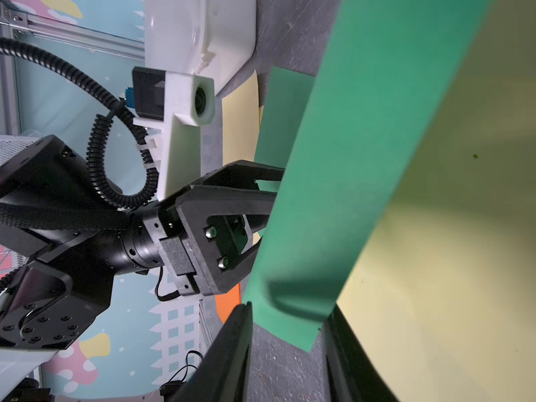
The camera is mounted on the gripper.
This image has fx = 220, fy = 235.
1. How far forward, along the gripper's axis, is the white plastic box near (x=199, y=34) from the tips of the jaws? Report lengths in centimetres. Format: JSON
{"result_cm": 25.9}
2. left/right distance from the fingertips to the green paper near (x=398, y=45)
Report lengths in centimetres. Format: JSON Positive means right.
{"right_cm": 2.6}
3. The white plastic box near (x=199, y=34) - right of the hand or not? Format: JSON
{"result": false}
